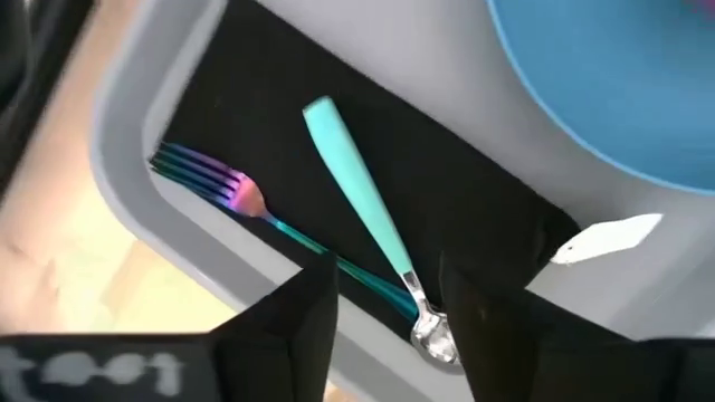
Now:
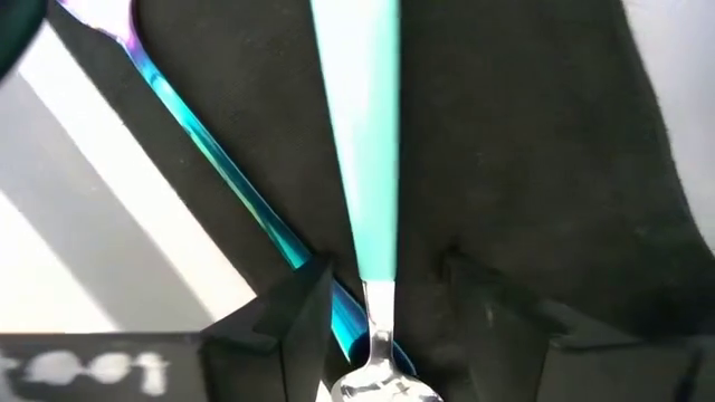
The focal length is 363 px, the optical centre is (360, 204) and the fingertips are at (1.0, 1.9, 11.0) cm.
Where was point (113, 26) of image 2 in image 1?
[258, 213]
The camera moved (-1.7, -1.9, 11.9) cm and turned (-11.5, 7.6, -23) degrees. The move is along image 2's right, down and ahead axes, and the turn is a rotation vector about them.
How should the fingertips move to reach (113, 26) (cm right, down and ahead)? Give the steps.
Same point in image 1: (258, 213)
Lens distortion: small
With the camera's turn undone = (258, 213) rotated by (11.5, -7.6, 23) degrees = (221, 86)
Shift in x = 221 − 113 = 108 px
Pixels from centre = 221 − 360 = -139 px
Depth = (focal length × move right − pixels from centre × move ahead) / shift = (363 × (-1.7) − (-139) × 11.9) / 108 = (-617.1 − (-1654.1)) / 108 = 1037 / 108 = 9.6 cm
Right of the camera ≈ -6.6 cm
Down from the camera ≈ -4.8 cm
From the fingertips = (right, down, depth) − fingertips = (-6.6, -4.8, 9.6) − (1.0, 1.9, 11.0) = (-7.6, -6.7, -1.4) cm
If I closed now, would that point be between the fingertips? no
